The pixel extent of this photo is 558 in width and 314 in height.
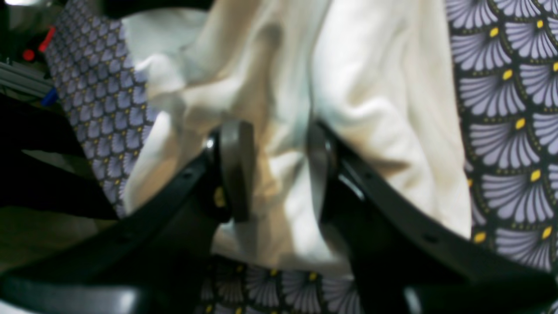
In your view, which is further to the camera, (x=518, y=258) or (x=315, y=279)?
(x=315, y=279)

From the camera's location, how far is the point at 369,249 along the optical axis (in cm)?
7.1

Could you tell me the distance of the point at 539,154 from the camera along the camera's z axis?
118mm

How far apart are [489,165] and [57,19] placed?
2.196ft

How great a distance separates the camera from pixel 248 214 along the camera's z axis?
9.9 cm

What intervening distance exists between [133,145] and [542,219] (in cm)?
32.7

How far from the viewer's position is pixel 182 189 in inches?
3.00

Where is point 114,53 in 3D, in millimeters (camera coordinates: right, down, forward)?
(-223, -141, 321)

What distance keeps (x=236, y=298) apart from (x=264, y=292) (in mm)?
24

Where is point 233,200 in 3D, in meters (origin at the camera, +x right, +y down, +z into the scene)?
(-0.018, 0.017, 0.094)

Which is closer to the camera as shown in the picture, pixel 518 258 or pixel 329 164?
pixel 329 164

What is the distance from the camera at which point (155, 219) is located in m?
0.063

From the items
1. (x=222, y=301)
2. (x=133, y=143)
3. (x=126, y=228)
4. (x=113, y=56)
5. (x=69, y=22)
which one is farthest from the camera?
(x=69, y=22)

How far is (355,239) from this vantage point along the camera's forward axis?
0.258 ft

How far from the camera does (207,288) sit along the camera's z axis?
0.606ft

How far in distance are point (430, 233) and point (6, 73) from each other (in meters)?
0.967

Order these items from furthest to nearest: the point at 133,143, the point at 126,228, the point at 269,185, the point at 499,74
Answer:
the point at 133,143 > the point at 499,74 > the point at 269,185 > the point at 126,228

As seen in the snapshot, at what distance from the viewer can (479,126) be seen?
131 millimetres

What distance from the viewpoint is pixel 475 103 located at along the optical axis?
133 mm

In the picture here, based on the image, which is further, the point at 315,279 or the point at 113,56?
the point at 113,56

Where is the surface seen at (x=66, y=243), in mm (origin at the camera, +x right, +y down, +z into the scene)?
(-1260, 506, 1393)

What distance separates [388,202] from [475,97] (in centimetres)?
11.4

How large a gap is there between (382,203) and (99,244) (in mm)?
72
